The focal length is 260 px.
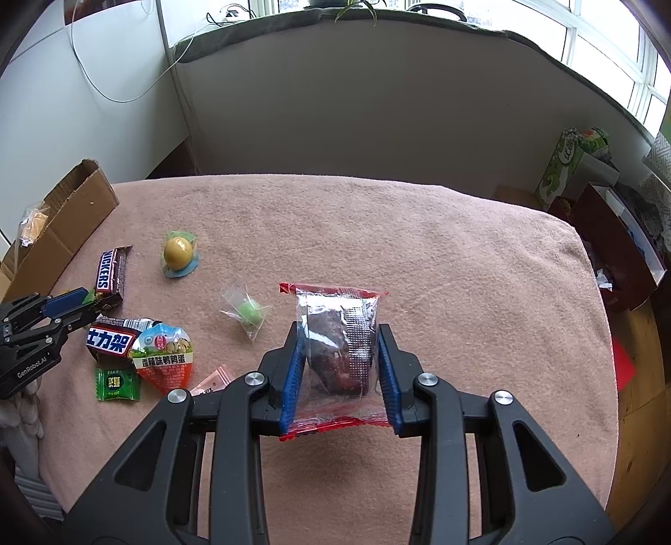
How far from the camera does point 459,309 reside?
154mm

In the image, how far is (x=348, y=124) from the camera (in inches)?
22.99

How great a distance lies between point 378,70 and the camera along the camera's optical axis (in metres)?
0.456

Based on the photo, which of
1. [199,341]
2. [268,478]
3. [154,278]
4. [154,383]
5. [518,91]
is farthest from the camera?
[518,91]

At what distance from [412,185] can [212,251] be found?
0.185 metres

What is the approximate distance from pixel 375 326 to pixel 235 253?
0.429ft

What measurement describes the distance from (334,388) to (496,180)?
76.8cm

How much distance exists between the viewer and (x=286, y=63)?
0.464m

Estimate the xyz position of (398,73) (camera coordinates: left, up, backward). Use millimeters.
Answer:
(-137, 432, -452)

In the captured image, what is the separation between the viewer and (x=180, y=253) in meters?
0.172

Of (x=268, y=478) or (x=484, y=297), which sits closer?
(x=268, y=478)

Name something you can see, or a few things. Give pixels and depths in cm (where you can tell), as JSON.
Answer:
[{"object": "blanket", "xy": [419, 251], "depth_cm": 18.2}, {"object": "dark snack", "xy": [337, 348], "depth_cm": 9.6}, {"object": "quail-egg packet", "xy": [166, 356], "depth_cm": 12.3}, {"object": "green gum packet", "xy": [115, 384]}]

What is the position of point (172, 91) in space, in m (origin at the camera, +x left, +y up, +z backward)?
(0.483, 0.510, -0.511)

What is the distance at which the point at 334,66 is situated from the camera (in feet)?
1.517

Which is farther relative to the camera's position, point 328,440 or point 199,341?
point 199,341

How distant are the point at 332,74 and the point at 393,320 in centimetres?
57.8

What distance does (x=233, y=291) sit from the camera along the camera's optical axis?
0.156 metres

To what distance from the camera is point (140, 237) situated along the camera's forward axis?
20.5cm
